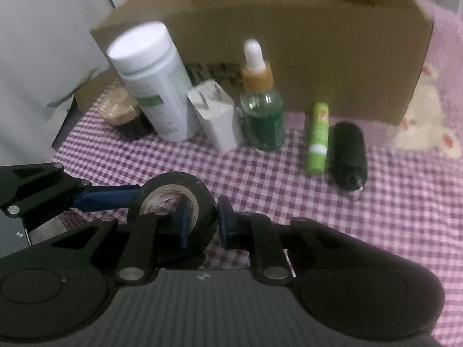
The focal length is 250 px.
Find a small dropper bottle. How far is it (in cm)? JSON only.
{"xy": [262, 103], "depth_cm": 16.1}
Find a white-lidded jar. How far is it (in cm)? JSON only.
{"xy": [144, 55], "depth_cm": 16.1}
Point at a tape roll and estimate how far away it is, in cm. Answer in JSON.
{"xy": [153, 197], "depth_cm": 15.7}
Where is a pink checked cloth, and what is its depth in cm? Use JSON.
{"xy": [413, 207], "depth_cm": 13.2}
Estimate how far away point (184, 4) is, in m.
0.349
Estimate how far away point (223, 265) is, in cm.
15.7
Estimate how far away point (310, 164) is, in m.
0.173
